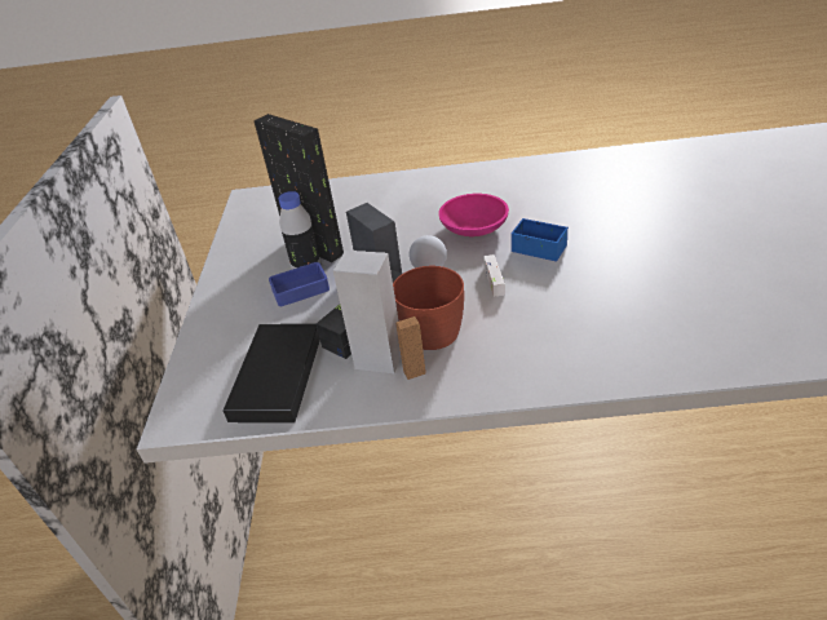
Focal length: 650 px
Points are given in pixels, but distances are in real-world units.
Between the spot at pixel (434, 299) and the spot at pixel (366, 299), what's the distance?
16.4 cm.

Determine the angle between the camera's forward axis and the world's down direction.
51 deg.

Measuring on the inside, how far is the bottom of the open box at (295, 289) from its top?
1.9 cm.

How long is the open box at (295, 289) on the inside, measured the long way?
7.5 cm.

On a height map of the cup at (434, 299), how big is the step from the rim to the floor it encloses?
7.5 cm.

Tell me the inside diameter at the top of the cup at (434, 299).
9.0 cm.

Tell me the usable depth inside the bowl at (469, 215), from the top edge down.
2.9 cm.

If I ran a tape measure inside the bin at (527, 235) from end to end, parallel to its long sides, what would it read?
6.9 cm.

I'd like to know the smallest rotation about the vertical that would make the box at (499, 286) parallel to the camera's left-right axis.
84 deg.

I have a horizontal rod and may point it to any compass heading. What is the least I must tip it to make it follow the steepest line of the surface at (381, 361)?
90 deg.

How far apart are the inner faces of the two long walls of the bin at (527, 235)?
4.2 cm.

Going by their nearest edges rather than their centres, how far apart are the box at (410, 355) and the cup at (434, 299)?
1.9 cm.

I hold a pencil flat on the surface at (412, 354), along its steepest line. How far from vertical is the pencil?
0 deg.

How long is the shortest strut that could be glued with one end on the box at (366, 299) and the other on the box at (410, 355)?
1.1 cm.

